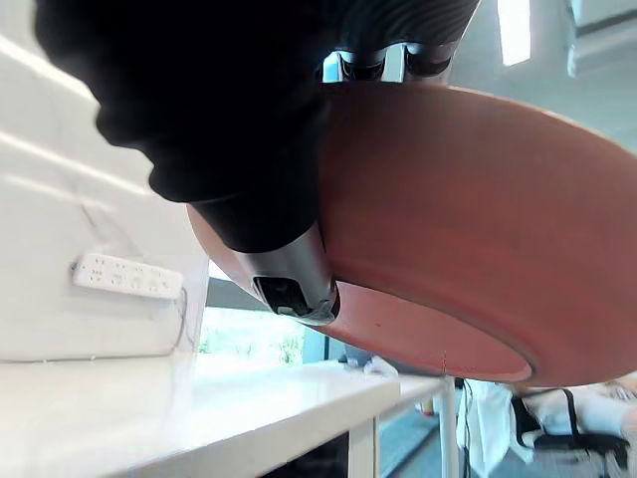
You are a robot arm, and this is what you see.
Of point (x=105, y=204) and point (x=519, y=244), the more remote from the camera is point (x=105, y=204).
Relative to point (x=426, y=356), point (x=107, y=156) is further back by 39.8 cm.
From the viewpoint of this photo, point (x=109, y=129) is 5.4 cm away.
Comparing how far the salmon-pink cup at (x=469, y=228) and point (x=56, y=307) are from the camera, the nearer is the salmon-pink cup at (x=469, y=228).
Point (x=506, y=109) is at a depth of 6.8 cm.
